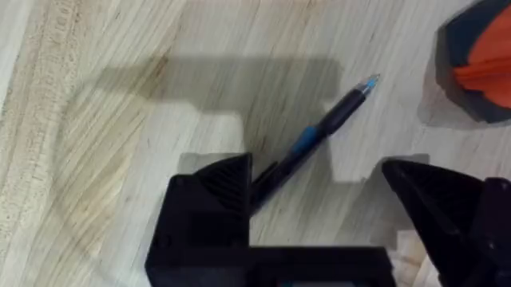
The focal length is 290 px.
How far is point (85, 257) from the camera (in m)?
0.208
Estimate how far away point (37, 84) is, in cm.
19.5
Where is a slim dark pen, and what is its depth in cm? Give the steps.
Location: (281, 171)
Edges: (303, 132), (317, 146)
Size in pixels = √((317 − 303)² + (146 − 132)²) = 20 px
Real size ≈ 1.4 cm
Distance = focal length × real size ÷ size in pixels = 290 × 1.4 ÷ 20 = 20.3 cm
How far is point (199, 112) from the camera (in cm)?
20.2
